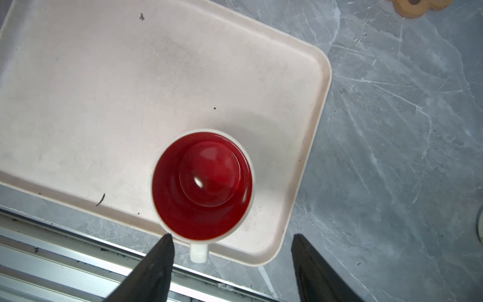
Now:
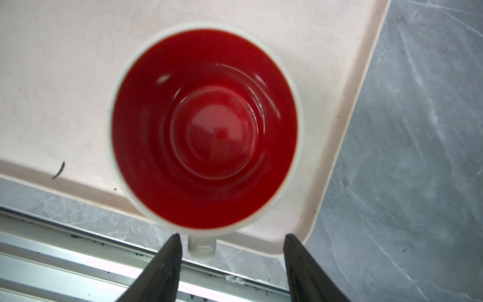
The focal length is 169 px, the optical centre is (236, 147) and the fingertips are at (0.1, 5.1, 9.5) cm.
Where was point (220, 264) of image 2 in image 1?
[213, 272]
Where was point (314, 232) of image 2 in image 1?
[285, 247]
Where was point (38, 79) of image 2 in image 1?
[92, 137]
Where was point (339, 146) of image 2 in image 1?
[299, 182]
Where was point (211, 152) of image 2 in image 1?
[207, 187]
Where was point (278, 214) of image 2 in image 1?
[257, 232]
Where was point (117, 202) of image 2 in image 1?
[140, 223]
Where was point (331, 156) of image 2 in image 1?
[294, 189]
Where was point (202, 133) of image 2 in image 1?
[201, 174]
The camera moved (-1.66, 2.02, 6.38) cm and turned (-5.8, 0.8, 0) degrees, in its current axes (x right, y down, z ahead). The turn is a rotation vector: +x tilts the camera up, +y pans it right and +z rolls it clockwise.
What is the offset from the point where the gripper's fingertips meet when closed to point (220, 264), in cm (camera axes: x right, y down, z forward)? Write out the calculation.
Same point in image 1: (213, 272)
Lens distortion: small, but non-square pixels can throw off triangulation
Estimated depth ≈ 16.5 cm
Right of the camera ≈ -1.6 cm
Down from the camera ≈ 10.6 cm
Offset = (right, down, depth) - fingertips = (-1.6, 10.6, 16.5) - (0.1, 5.1, 9.5) = (-1.7, 5.5, 7.0) cm
Would the fingertips close on that exact spot? no
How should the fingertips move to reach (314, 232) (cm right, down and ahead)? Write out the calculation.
Same point in image 1: (285, 247)
Lens distortion: small
With the camera's turn undone = (285, 247) rotated by (5.8, -0.8, 0) degrees = (280, 225)
Shift in x = 280 - 314 = -34 px
Pixels from centre = 280 - 236 = 44 px
Depth = (focal length × move right - pixels from centre × move ahead) / shift = (169 × (-1.66) - 44 × 6.38) / (-34) = (-280.54 - 280.72) / (-34) = -561.26 / (-34) = 16.5 cm
Right of the camera ≈ 7.6 cm
Down from the camera ≈ 7.7 cm
Offset = (right, down, depth) - fingertips = (7.6, 7.7, 16.5) - (0.1, 5.1, 9.5) = (7.5, 2.6, 7.0) cm
Would the fingertips close on that exact spot? no
